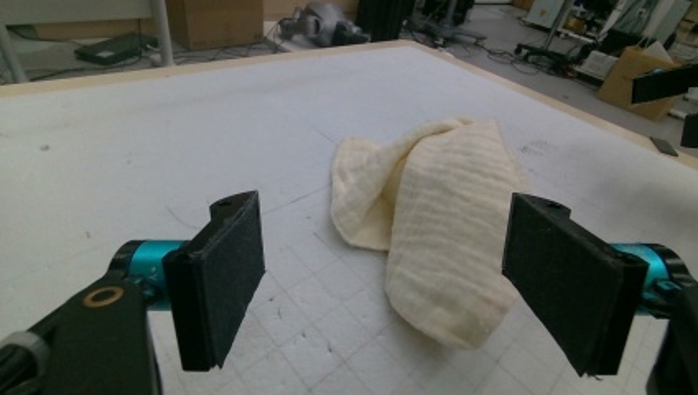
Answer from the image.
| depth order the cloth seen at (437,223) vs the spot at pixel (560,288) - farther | the cloth seen at (437,223) |
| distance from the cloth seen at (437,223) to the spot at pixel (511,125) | 27.5 cm |
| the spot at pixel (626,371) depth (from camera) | 18.1 cm |
